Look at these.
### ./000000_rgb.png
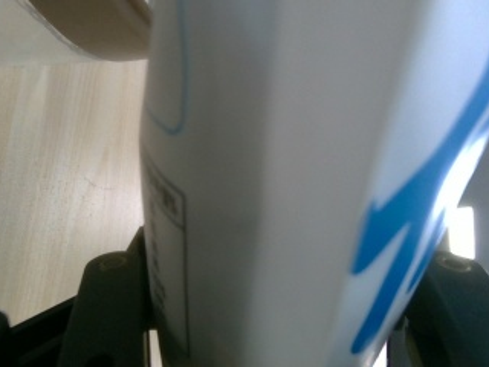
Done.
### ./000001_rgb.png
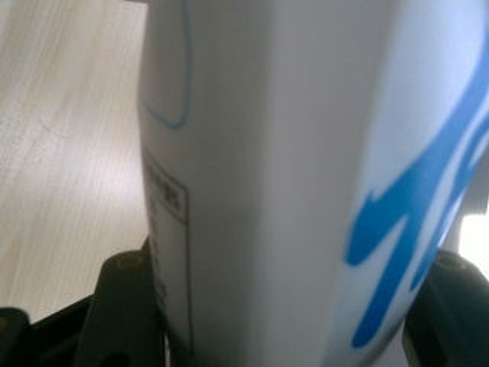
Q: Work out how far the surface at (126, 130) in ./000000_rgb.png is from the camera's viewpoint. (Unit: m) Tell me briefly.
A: It's roughly 0.227 m from the lens.
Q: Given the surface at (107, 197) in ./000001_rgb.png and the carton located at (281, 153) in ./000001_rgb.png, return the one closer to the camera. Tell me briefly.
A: It looks like the carton located at (281, 153) in ./000001_rgb.png is nearer.
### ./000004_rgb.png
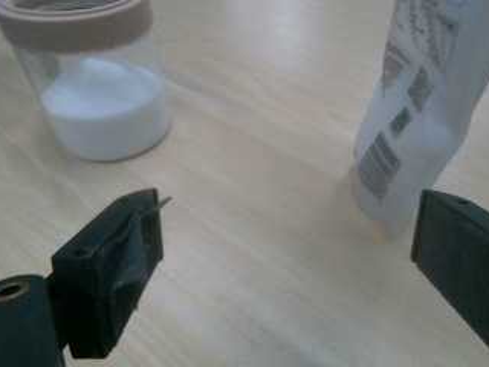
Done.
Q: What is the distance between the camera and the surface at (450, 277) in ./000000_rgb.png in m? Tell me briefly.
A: Depth: 0.071 m.
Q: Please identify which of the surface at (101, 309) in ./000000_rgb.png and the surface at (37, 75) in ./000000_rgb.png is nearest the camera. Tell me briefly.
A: That's the surface at (101, 309) in ./000000_rgb.png.
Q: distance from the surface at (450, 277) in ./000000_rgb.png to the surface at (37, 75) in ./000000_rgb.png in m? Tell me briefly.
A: Roughly 0.174 m in a straight line.
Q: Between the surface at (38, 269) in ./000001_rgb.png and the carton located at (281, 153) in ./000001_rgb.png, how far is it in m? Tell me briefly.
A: It's about 0.209 m.
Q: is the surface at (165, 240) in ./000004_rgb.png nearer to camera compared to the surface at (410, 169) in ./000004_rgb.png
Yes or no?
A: no
